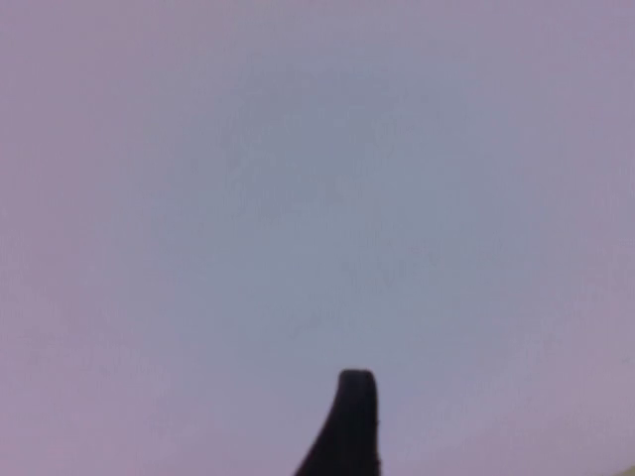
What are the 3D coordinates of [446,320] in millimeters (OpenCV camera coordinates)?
(121, 66, 530)

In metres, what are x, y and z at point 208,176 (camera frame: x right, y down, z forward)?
(-0.078, -0.054, 0.464)

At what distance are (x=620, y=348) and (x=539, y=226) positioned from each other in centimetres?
14.9

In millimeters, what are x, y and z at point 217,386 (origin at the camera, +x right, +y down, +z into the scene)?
(-81, 123, 526)

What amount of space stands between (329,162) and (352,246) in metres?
0.07

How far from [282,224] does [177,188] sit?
0.286 feet

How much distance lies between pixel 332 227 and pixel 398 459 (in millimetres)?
241

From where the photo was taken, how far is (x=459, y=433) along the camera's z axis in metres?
0.57

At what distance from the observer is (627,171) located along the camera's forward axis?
494 millimetres

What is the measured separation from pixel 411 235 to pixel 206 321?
185mm

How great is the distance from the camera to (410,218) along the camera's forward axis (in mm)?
491

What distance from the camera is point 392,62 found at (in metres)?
0.44

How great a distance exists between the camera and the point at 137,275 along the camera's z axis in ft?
1.55

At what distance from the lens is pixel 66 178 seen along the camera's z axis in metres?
0.44

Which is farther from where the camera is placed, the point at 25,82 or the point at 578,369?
the point at 578,369

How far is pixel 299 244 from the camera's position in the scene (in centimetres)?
49.2

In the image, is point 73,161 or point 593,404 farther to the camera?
point 593,404

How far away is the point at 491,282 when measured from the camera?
0.52 metres

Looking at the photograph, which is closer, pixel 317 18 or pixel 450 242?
pixel 317 18

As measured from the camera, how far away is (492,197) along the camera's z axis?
1.613ft

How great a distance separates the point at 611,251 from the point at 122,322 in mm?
418
